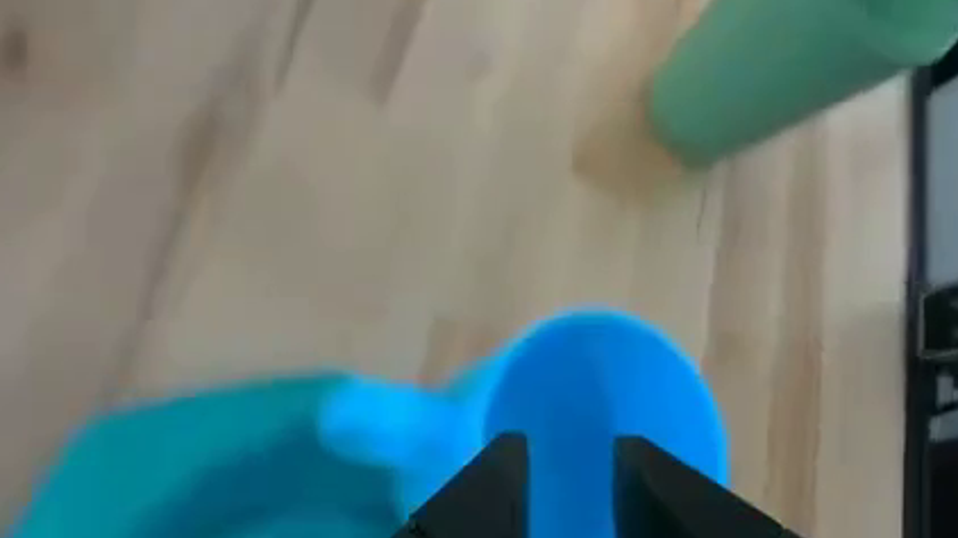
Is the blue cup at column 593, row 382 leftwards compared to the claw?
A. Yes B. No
B
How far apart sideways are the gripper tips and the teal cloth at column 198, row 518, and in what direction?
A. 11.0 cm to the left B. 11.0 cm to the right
A
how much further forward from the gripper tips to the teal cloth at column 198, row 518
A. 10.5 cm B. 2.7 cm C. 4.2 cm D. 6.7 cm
A
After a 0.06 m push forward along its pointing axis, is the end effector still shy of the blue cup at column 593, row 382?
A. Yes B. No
A
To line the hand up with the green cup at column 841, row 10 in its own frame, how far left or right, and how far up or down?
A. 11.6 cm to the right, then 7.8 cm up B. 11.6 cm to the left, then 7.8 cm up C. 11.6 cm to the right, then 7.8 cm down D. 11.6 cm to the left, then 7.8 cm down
A
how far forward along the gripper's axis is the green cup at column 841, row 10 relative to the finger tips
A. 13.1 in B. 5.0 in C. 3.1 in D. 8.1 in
D
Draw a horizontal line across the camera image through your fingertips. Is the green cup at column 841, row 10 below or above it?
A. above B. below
A
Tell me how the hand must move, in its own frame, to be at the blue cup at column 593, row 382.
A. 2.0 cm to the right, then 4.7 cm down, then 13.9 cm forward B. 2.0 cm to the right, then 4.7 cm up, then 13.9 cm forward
A
